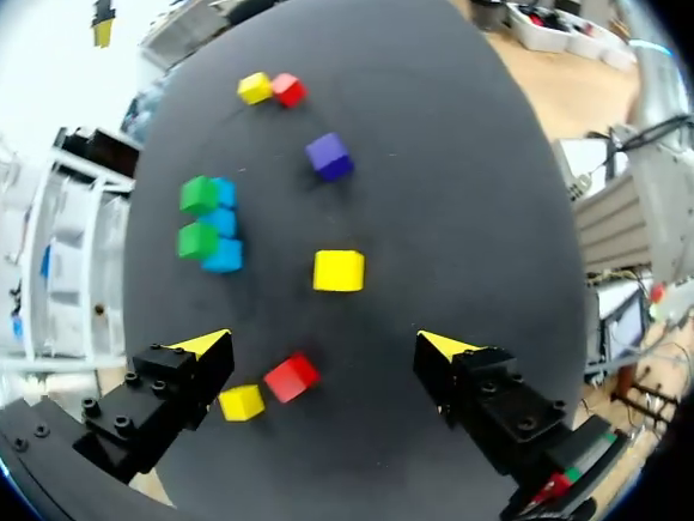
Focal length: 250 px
(1) Sweeping upward from the bottom border of the picture, would the green cube at (198, 237) be reached before the purple cube at (328, 153)?
Solution: yes
(2) To protect a centred gripper from the green cube at (198, 237), on which side should a bumper pad go, right or left?
Solution: left
(3) Copying the photo's arrangement of the green cube at (198, 237) and the purple cube at (328, 153) onto a shelf, which side would the green cube at (198, 237) occupy, right or left?
Solution: left
